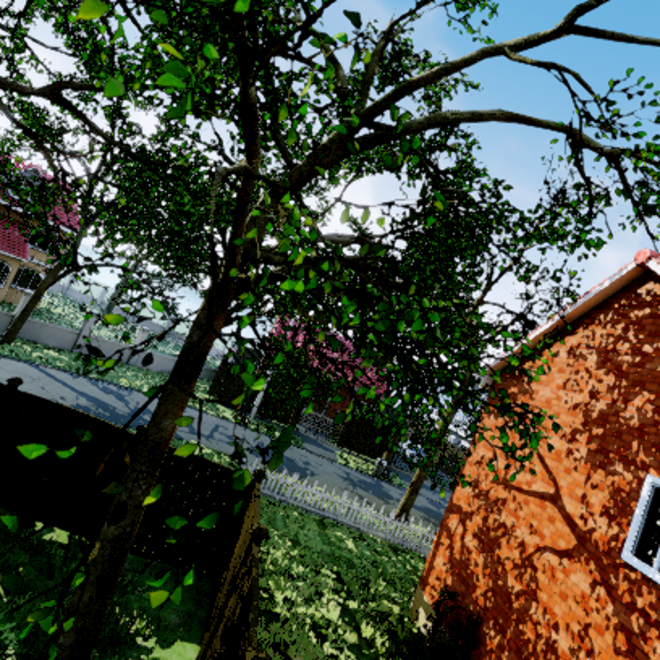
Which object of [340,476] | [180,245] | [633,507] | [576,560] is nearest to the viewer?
[633,507]

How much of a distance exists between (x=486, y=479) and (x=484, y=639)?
11.5 feet

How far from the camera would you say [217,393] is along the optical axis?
34479 millimetres

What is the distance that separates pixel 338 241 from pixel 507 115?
385 inches

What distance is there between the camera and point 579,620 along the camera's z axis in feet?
29.0

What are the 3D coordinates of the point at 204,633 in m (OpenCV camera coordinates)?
(-2.26, 5.50, 10.24)

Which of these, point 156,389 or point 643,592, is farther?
point 643,592

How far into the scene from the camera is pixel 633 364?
31.8 ft

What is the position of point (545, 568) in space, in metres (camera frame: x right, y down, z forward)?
(4.13, 4.47, 10.07)

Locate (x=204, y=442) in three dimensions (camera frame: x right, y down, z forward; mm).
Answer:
(-5501, 4862, 24030)

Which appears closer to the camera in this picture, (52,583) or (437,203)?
(437,203)

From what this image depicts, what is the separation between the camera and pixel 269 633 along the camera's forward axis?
36.9ft

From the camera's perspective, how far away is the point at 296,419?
115ft

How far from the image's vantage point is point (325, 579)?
1423 cm

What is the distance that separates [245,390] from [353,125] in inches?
84.1

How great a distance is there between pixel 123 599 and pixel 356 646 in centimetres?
510

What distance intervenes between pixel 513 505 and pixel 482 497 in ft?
4.71

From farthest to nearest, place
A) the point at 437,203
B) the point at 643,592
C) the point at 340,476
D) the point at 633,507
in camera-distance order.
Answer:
the point at 340,476 > the point at 633,507 > the point at 643,592 > the point at 437,203

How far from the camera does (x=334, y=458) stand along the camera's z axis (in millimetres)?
31941

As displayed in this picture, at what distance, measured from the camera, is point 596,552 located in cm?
901

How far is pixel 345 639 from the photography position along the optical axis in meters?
11.9

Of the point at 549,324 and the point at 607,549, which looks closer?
the point at 607,549

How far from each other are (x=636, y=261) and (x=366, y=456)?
28176 mm
